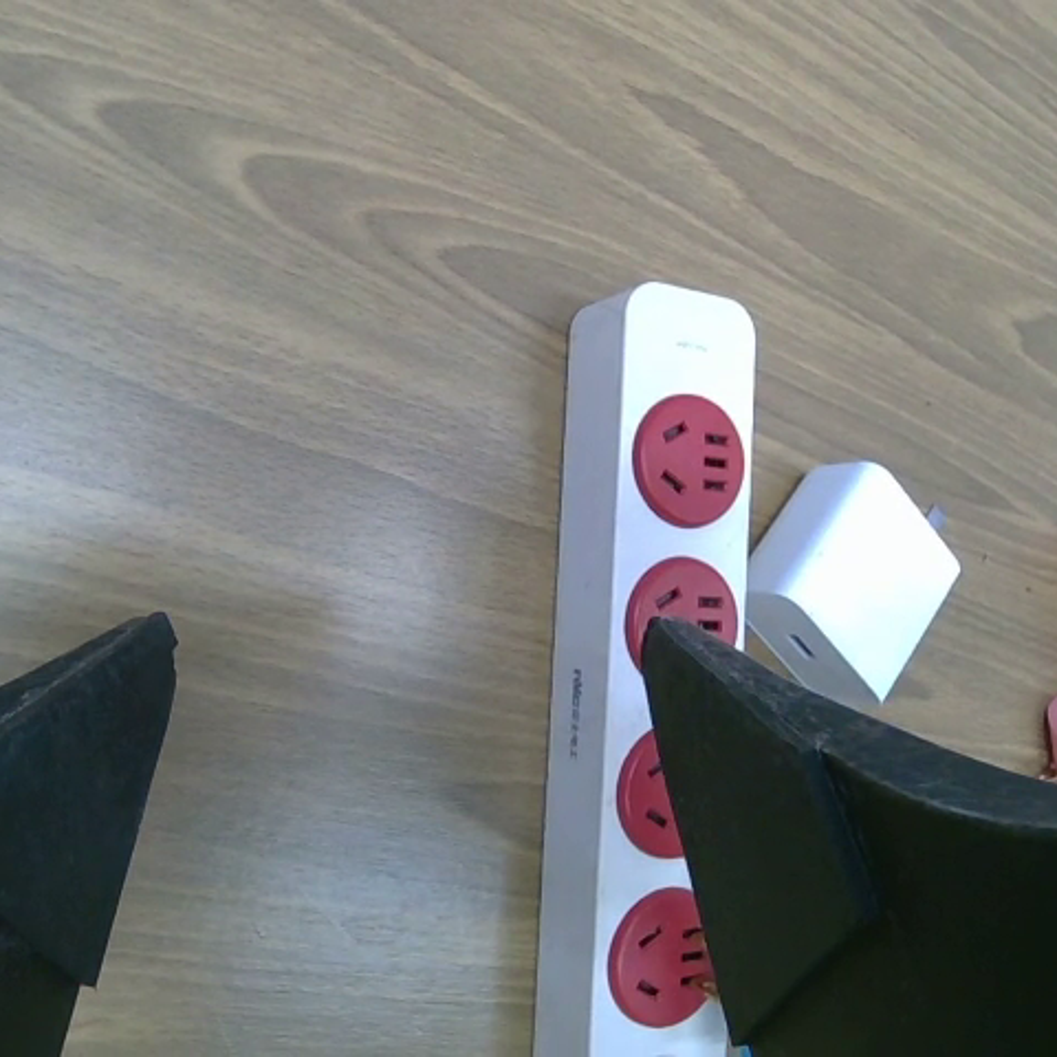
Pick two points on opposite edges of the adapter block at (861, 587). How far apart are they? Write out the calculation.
Actual span ~ 5.8 cm
Edges: (767, 530), (927, 627)
Span in the image = sqrt((927 - 767)**2 + (627 - 530)**2) = 187 px
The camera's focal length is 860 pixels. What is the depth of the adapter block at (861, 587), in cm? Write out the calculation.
Distance from the camera = focal length * actual span / span in the image = 860 * 5.8 / 187 = 26.7 cm
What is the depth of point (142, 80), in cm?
21.0
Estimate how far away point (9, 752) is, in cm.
9.5
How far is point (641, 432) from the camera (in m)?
0.23
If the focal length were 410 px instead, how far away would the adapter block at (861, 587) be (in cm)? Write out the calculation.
Distance from the camera = focal length * actual span / span in the image = 410 * 5.8 / 187 = 12.7 cm
